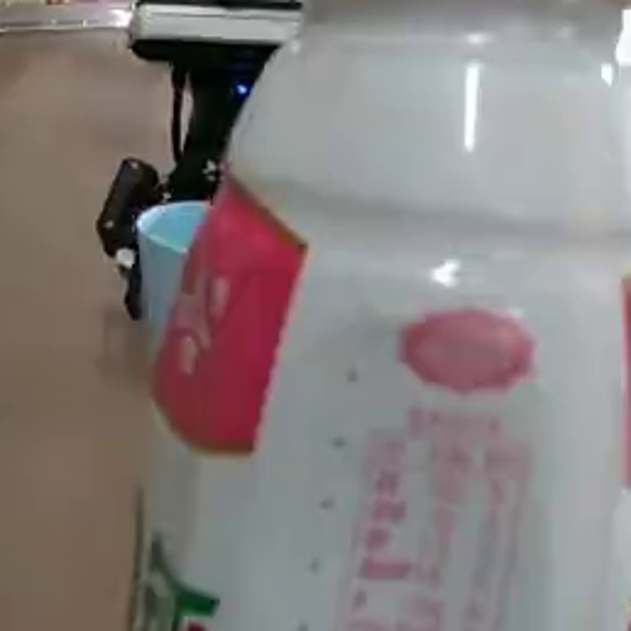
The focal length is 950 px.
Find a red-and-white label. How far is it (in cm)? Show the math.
Position in the image: (245, 258)
Edge pixels: (194, 447), (258, 203)
Size in the image = √((258 - 194)² + (447 - 203)²) = 252 px
Real size ≈ 2.4 cm
Distance from the camera = focal length × real size / size in the image = 950 × 2.4 / 252 = 9.0 cm
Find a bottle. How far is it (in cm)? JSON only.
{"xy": [409, 551], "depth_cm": 8.7}
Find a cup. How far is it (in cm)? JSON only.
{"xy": [165, 228], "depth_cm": 50.3}
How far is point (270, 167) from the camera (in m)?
0.09
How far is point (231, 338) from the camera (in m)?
0.09
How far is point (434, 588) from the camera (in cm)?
8.8
